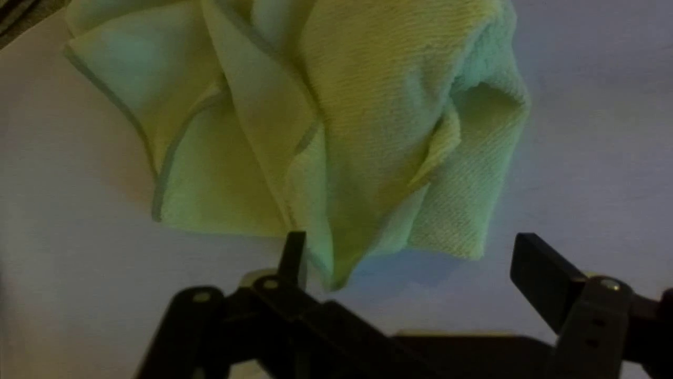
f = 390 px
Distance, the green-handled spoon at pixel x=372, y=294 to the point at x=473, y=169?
I can't tell, because I don't see any green-handled spoon.
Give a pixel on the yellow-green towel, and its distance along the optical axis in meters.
x=379, y=121, 0.180 meters
